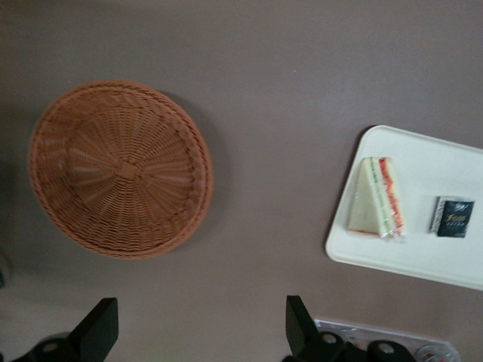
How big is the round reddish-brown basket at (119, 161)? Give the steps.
Actual size ≈ 29.1 cm
Edge pixels: (54, 102), (188, 236)
Size in pixels = √((188 − 54)² + (236 − 102)²) = 190 px
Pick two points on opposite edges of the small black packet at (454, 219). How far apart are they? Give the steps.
Actual size ≈ 6.7 cm
Edge pixels: (450, 236), (459, 201)
Size in pixels = √((459 − 450)² + (236 − 201)²) = 36 px
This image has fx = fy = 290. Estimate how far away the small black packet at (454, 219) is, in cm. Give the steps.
Distance = focal length × actual size / size in pixels = 290 × 6.7 / 36 = 54.0 cm
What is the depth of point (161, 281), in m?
0.575
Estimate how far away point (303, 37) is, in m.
0.467
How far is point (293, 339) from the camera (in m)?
0.126
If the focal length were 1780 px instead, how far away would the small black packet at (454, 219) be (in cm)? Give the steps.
Distance = focal length × actual size / size in pixels = 1780 × 6.7 / 36 = 331.3 cm
